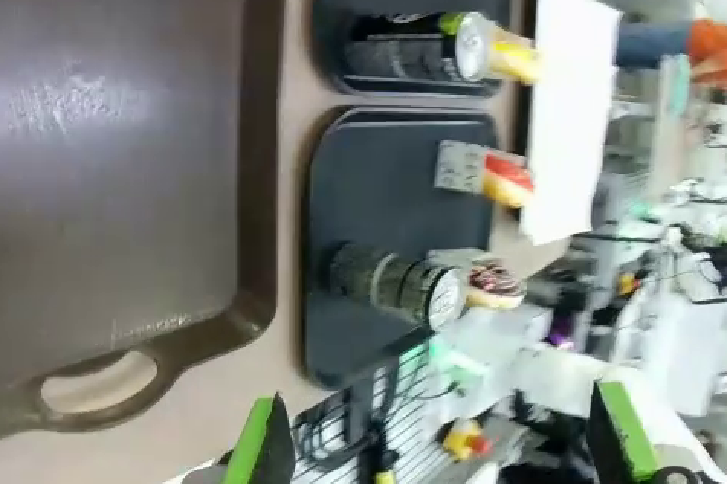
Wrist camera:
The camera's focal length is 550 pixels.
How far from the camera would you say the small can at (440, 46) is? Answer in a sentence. As far as I can tell, the small can at (440, 46) is 37.8 centimetres from the camera.
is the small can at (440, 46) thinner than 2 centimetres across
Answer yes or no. no
